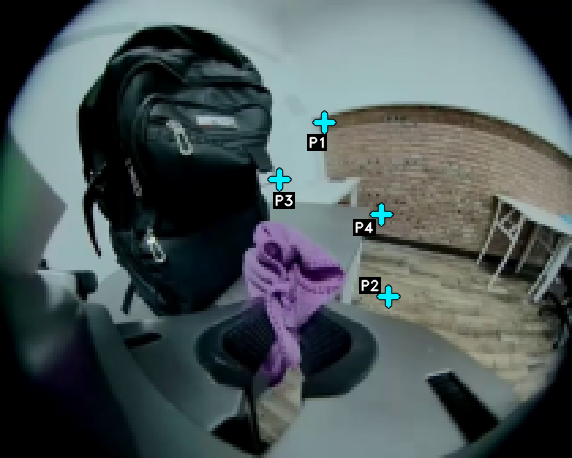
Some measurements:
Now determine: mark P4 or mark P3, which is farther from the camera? mark P4
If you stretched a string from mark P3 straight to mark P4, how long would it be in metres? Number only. 1.158
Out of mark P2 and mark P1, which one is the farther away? mark P1
